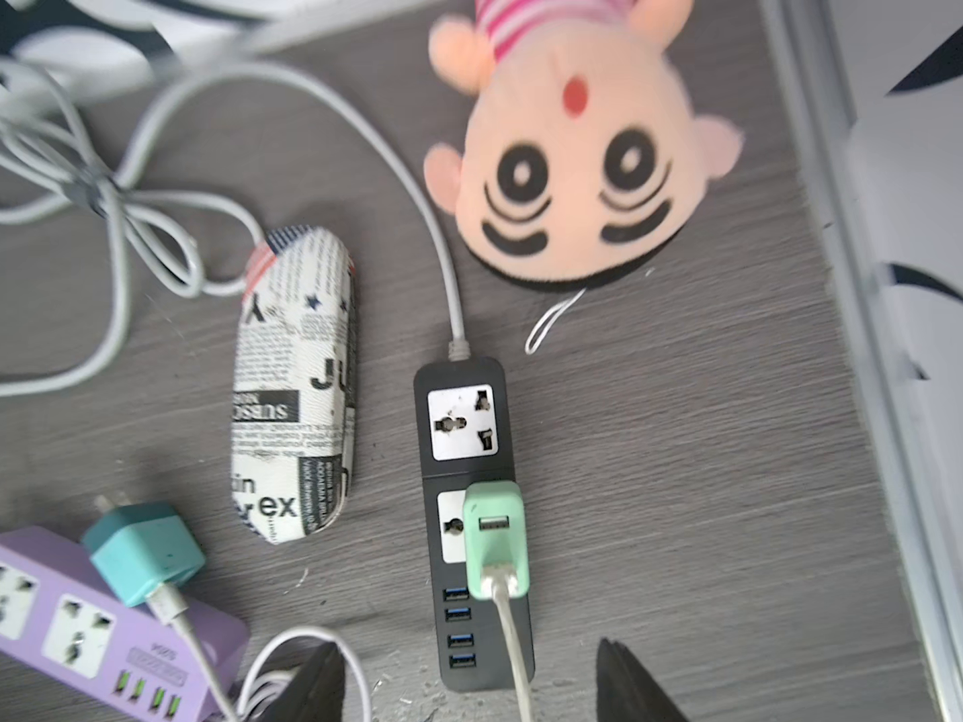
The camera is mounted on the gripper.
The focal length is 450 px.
Work out how far left or right the mint green charger near 490,550 is from the claw. Report lengths in cm.
0.4 centimeters to the right
How far does the hand have to reach forward to get level with the mint green charger near 490,550? Report lengths in cm.
7.8 centimeters
